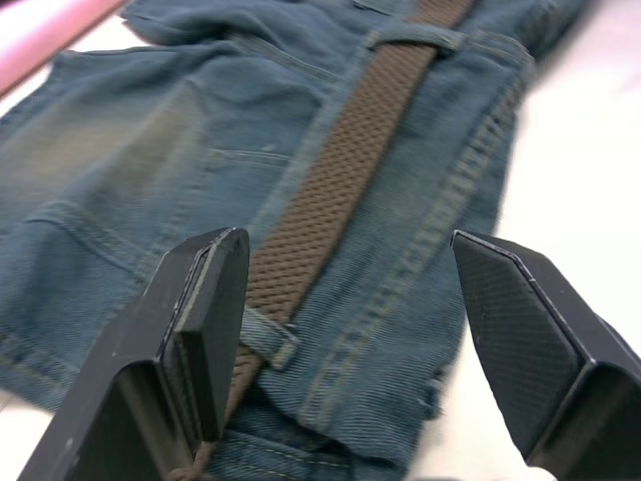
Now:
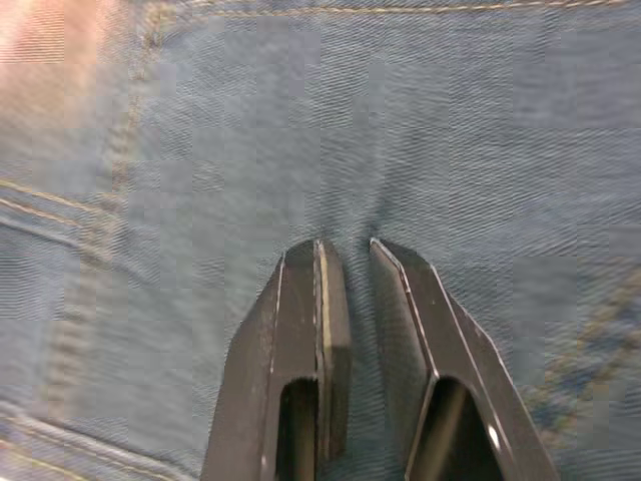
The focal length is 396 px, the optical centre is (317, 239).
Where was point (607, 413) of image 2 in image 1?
out of view
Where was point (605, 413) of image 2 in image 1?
out of view
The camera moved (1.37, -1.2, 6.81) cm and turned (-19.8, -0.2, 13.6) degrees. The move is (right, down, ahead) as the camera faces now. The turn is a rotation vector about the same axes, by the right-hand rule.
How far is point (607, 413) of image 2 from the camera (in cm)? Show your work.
In image 1: out of view, so can't triangulate
Estimated depth ≈ 7.6 cm
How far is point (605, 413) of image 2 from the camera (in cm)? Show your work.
In image 1: out of view, so can't triangulate
Estimated depth ≈ 7.7 cm
